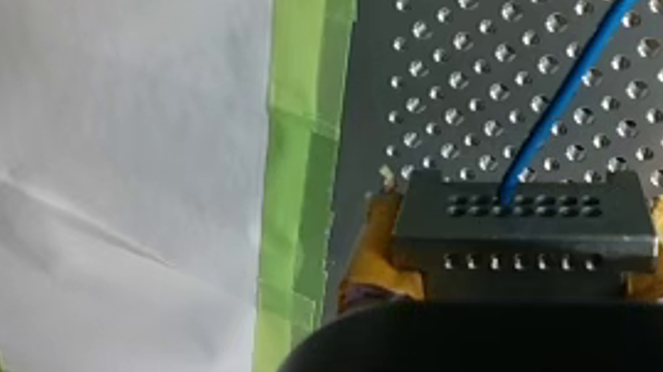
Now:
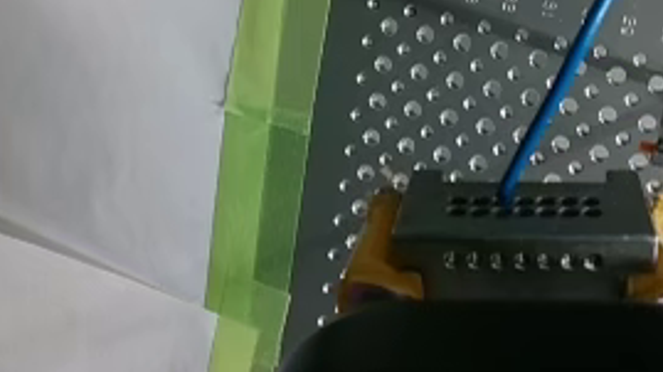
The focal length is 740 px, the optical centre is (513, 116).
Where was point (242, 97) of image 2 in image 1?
out of view
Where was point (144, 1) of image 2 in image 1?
out of view
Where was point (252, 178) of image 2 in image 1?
out of view
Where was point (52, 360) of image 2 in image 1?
[98, 26]
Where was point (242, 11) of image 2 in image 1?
out of view
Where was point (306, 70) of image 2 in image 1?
out of view
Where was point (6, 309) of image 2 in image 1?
out of view
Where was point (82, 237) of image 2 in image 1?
out of view
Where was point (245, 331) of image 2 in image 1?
out of view
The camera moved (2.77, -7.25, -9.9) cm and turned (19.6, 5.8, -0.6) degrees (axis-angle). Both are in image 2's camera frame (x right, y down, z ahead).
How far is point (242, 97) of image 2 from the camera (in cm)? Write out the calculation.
Same point in image 1: out of view, so can't triangulate
Depth ≈ 40.7 cm
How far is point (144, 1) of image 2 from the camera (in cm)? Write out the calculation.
Same point in image 1: out of view, so can't triangulate
Depth ≈ 41.2 cm
